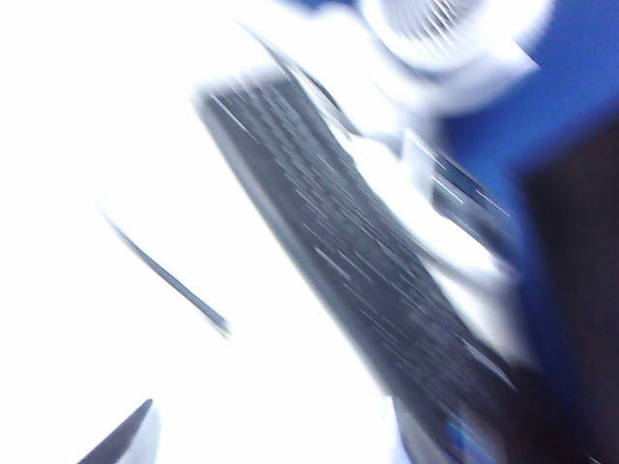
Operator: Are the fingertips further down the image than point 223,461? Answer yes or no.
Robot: no
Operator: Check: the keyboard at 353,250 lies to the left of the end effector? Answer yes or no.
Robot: no
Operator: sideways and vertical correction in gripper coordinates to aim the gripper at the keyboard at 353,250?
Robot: 1.8 in to the right / 7.6 in down
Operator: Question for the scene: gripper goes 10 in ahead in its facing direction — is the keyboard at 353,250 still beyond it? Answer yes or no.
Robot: yes
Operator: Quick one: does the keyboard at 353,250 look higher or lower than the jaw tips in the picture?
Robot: higher
